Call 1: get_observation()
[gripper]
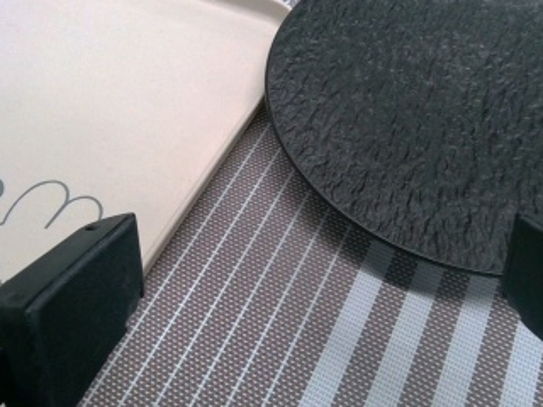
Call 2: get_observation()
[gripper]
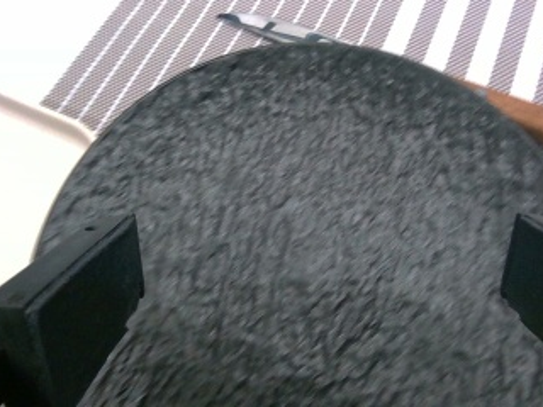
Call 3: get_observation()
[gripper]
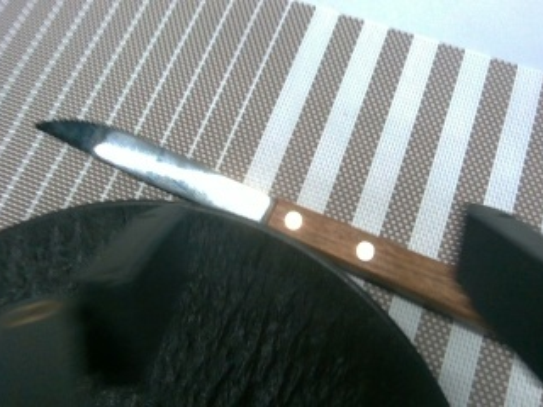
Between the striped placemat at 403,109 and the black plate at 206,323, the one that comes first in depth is the black plate.
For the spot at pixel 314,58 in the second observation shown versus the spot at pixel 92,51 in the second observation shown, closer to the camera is the spot at pixel 314,58 in the second observation shown.
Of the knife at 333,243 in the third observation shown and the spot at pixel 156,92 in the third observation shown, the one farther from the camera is the spot at pixel 156,92 in the third observation shown.
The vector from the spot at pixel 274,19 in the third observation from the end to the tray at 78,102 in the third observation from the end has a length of 5.1 in.
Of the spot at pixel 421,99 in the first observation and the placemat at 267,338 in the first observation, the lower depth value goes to the placemat at 267,338 in the first observation.
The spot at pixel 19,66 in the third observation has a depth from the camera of 6.6 in.
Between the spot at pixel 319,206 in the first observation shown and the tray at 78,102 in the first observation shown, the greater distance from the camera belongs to the tray at 78,102 in the first observation shown.
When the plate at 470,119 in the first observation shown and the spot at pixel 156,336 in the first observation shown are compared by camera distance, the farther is the plate at 470,119 in the first observation shown.
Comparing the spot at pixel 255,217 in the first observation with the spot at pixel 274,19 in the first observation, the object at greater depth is the spot at pixel 274,19 in the first observation.
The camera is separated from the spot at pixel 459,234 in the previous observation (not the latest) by 5.7 in.
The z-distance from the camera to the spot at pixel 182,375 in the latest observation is 4.8 in.
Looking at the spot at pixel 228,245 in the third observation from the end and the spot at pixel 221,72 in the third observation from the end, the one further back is the spot at pixel 221,72 in the third observation from the end.
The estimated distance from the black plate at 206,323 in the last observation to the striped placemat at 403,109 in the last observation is 4.4 in.
